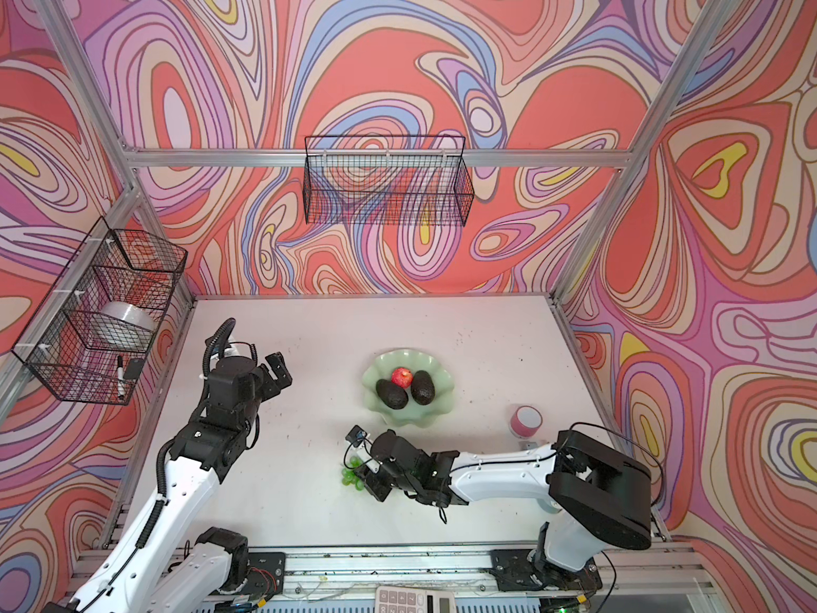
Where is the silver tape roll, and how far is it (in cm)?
(139, 320), 74.8 cm
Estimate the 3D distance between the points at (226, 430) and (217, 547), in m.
0.24
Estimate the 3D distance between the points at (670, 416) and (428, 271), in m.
0.70
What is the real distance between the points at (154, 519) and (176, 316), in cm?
87.5
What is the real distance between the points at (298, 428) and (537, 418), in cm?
57.0
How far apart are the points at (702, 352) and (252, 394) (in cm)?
85.5
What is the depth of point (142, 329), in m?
0.72
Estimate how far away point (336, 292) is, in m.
1.27
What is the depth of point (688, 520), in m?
0.79
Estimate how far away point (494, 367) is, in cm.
107.5
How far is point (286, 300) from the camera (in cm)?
127.9
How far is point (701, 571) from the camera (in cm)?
76.5
